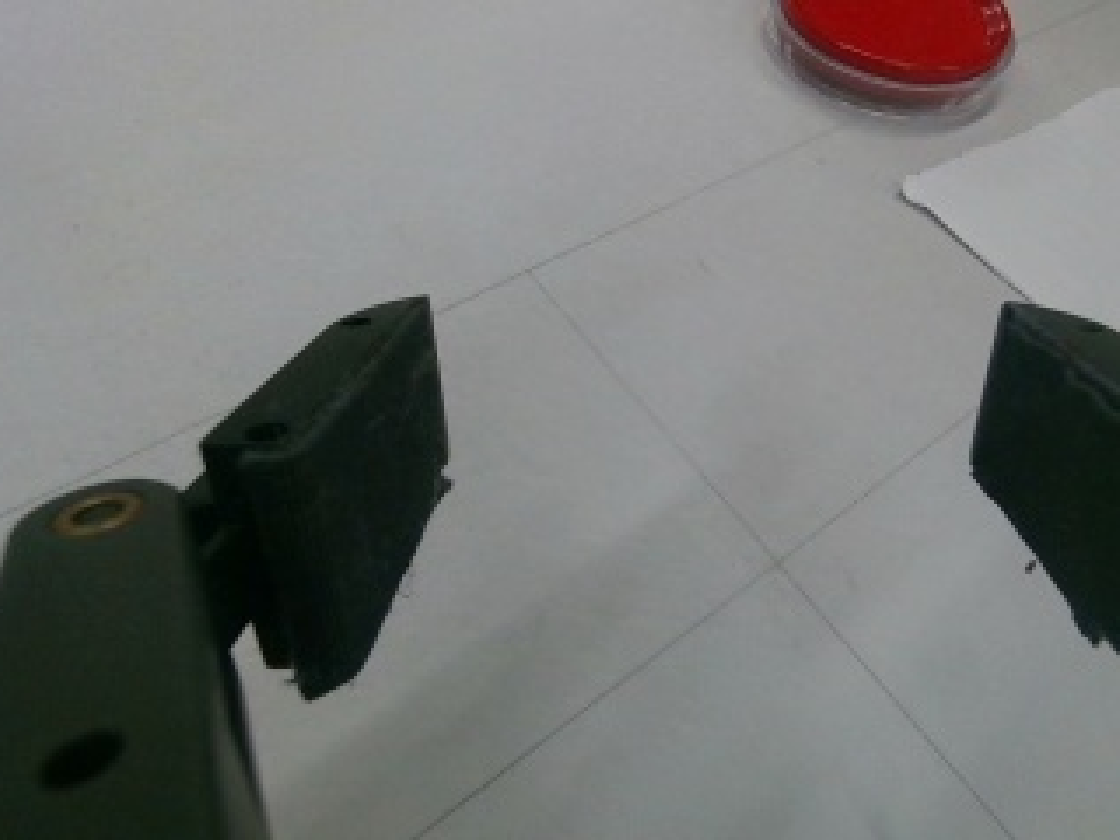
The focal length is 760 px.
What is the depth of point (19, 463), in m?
0.145
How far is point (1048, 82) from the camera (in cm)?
25.5
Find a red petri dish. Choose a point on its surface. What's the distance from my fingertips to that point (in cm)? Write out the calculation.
Where the fingertips would meet: at (695, 387), depth ≈ 10.8 cm
Red petri dish: at (904, 57), depth ≈ 23.0 cm
Forward = object depth - fingertip depth = 23.0 - 10.8 = 12.2 cm
Right of the fingertips ≈ 6.9 cm
Down from the fingertips ≈ -10.6 cm
Straight-line distance = sqrt(forward^2 + right^2 + down^2) = sqrt(12.2^2 + 6.9^2 + (-10.6)^2) = 17.6 cm
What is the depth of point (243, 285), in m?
0.174
